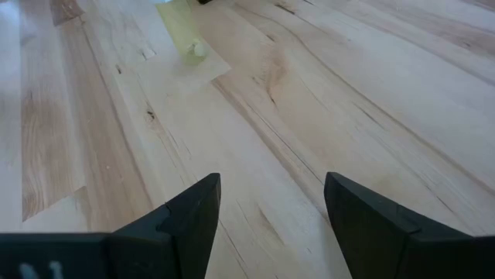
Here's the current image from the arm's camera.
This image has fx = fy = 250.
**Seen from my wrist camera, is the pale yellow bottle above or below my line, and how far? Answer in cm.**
up by 4.7

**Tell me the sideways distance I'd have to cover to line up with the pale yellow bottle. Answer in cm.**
left by 6.0

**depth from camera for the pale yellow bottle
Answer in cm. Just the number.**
21.5

